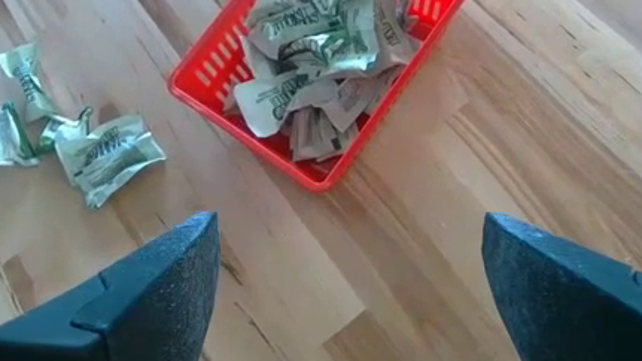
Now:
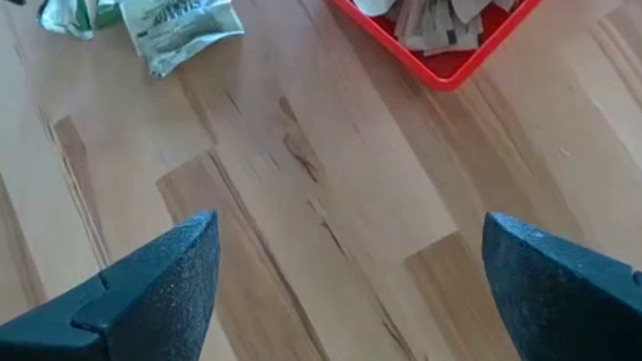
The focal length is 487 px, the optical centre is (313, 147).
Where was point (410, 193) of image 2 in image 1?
[322, 282]
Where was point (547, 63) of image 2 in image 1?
[419, 154]
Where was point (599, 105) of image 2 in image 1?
[465, 183]
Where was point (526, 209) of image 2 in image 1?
[421, 281]
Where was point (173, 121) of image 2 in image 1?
[110, 247]
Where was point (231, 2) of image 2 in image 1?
[151, 134]
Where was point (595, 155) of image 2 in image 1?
[469, 226]
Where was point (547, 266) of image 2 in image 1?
on the gripper
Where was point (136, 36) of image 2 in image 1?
[72, 175]
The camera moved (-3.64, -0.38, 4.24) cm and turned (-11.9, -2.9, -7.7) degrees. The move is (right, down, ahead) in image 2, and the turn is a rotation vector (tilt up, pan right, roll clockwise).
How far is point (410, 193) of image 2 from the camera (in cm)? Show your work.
In image 1: (322, 282)
Lens distortion: small
With the camera's turn undone = (322, 282) rotated by (11.9, 2.9, 7.7) degrees = (335, 180)
Parallax in x = 335 - 410 = -75 px
Pixels from centre = 335 - 313 = 22 px
Depth = (focal length × move right - pixels from centre × move ahead) / parallax = (487 × (-3.64) - 22 × 4.24) / (-75) = (-1772.68 - 93.28) / (-75) = -1865.96 / (-75) = 24.9 cm
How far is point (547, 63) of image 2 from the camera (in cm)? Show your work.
In image 1: (419, 154)
Lens distortion: small
With the camera's turn undone = (419, 154) rotated by (11.9, 2.9, 7.7) degrees = (452, 68)
Parallax in x = 452 - 547 = -95 px
Pixels from centre = 452 - 313 = 139 px
Depth = (focal length × move right - pixels from centre × move ahead) / parallax = (487 × (-3.64) - 139 × 4.24) / (-95) = (-1772.68 - 589.36) / (-95) = -2362.04 / (-95) = 24.9 cm
